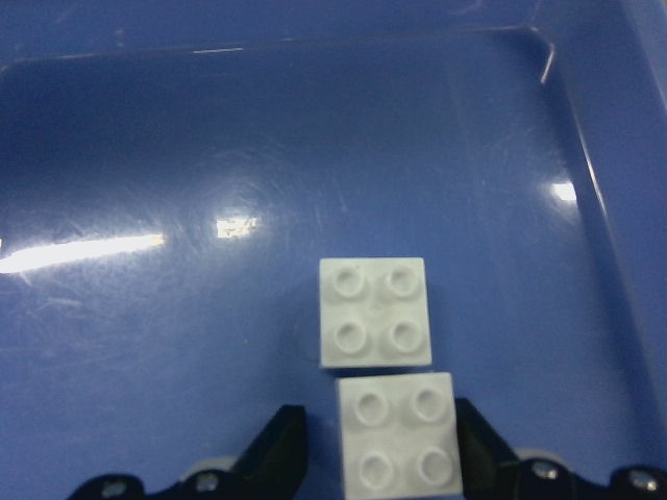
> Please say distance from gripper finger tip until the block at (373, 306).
Around 4.6 centimetres.
